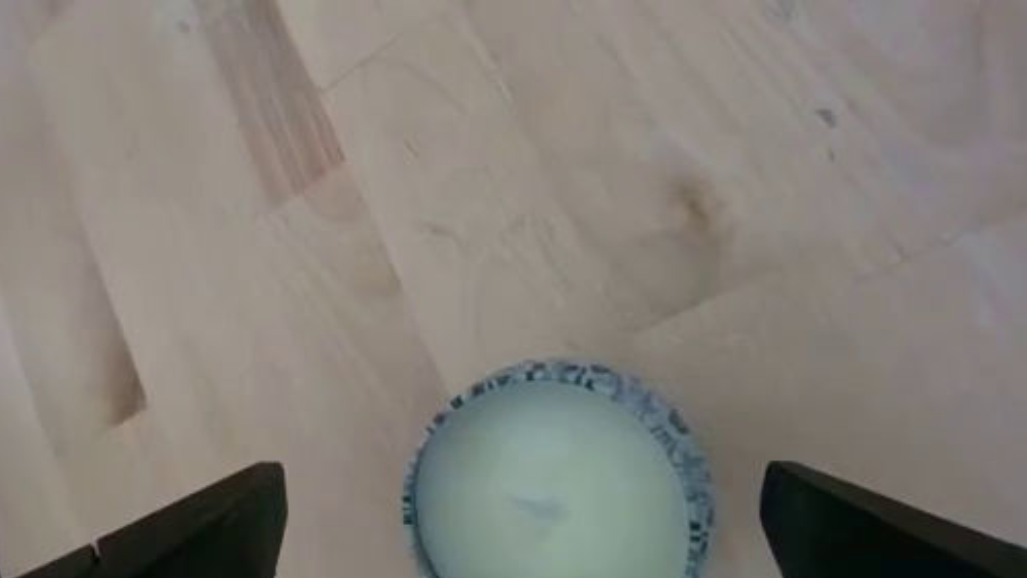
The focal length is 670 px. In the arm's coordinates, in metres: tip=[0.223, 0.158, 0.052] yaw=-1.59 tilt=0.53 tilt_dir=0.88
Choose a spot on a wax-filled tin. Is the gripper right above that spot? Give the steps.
Wax-filled tin: pixel (560, 511)
Where the gripper would land: (562, 466)
Gap right in the picture ≈ 0.000 m
Gap up in the picture ≈ -0.009 m
Picture right, in the arm's axes = (cos(yaw), sin(yaw)) = (cos(-1.59), sin(-1.59)) = (-0.019, -1.000)
Picture up, in the arm's axes = (-sin(yaw), cos(yaw)) = (1.000, -0.019)
Move = gap right · picture right + gap up · picture up = 0.000 · (-0.019, -1.000) + (-0.009) · (1.000, -0.019) = (-0.009, 0.000) m
New position = tip + move = (0.223, 0.158) + (-0.009, 0.000) = (0.214, 0.158) m
Distance to move = √((-0.009)² + 0.000²) = 0.009 m
Lined up (within 0.02 m)? 0.009 < 0.02, so yes
